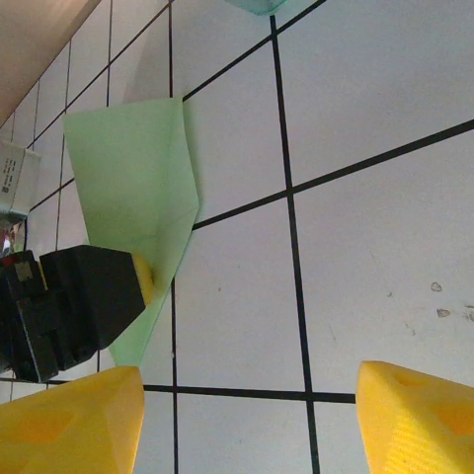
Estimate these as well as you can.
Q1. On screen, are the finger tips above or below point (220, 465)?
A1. above

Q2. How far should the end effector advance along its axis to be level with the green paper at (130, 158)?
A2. 22 centimeters

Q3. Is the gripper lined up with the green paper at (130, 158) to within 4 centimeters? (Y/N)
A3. N

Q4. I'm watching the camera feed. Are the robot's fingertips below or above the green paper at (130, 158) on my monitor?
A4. below

